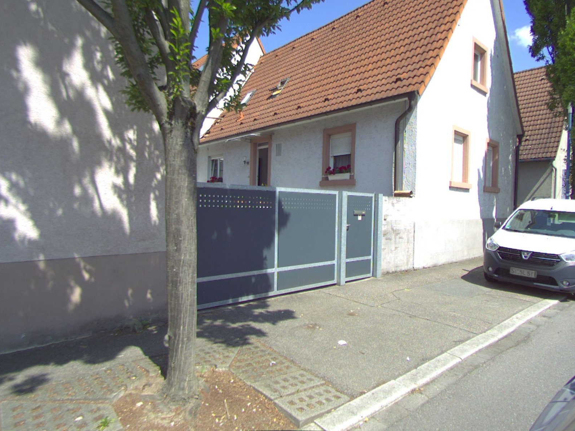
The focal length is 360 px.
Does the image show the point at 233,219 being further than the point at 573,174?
No

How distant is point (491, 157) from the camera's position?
11.6 metres

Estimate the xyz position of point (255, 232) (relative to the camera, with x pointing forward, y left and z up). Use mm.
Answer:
(5417, 486, -244)

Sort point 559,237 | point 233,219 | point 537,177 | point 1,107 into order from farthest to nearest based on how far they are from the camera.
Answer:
point 537,177, point 559,237, point 233,219, point 1,107

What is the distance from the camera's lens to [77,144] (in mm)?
3723

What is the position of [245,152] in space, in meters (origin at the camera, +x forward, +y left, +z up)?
(13.58, 1.58, 2.33)

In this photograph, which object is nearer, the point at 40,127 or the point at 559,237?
the point at 40,127

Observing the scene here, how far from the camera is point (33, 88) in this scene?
3.46 m

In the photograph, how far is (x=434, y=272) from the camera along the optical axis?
26.3ft

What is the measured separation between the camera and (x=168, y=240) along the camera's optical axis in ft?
14.5

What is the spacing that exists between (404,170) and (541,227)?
11.1 feet

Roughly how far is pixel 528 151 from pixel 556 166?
53.1 inches

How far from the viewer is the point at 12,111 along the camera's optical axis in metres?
3.36

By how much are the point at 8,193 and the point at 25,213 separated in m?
0.23

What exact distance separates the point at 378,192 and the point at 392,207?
52cm

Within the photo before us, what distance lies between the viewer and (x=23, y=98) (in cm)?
341

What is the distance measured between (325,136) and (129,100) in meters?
8.38

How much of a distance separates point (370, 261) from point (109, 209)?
201 inches

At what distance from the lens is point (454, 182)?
9426 mm

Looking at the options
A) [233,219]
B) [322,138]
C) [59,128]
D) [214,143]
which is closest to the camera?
[59,128]

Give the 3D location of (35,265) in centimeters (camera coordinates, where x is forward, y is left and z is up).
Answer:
(351, 248, -47)

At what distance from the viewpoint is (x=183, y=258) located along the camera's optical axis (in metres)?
4.64

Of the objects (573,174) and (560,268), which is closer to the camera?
(560,268)
